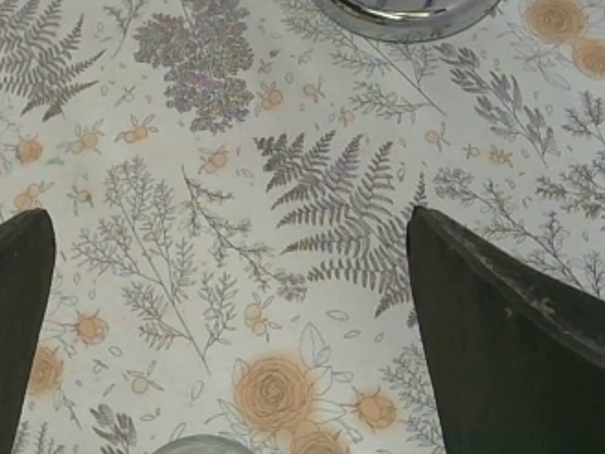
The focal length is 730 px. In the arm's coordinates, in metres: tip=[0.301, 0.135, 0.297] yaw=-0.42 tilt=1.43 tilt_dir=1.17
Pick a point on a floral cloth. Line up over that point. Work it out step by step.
Floral cloth: at (114, 61)
Where the gripper would land: (306, 445)
Offset right in the image ≈ -0.130 m
Offset up in the image ≈ 0.265 m
Image right, in the arm's axes = (cos(yaw), sin(yaw)) = (cos(-0.42), sin(-0.42)) = (0.913, -0.408)
Image up, in the arm's axes = (-sin(yaw), cos(yaw)) = (0.408, 0.913)
Move = offset right * image right + offset up * image up = -0.130 * (0.913, -0.408) + 0.265 * (0.408, 0.913) = (-0.011, 0.295) m
New position = tip + move = (0.301, 0.135) + (-0.011, 0.295) = (0.290, 0.430) m
Length of the move = sqrt((-0.011)^2 + 0.295^2) = 0.295 m
Lined up before moving (within 0.02 m)? 0.295 >= 0.02, so no
